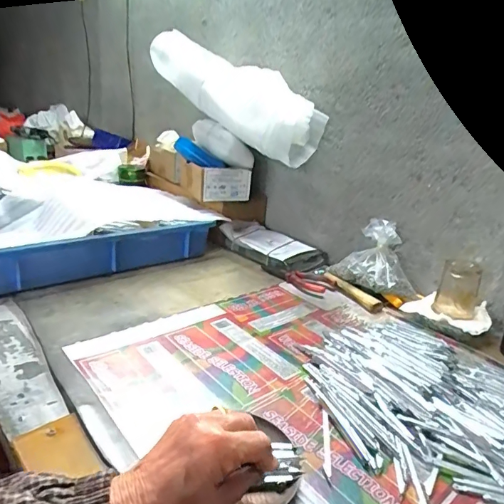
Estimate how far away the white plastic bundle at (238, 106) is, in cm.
85.2
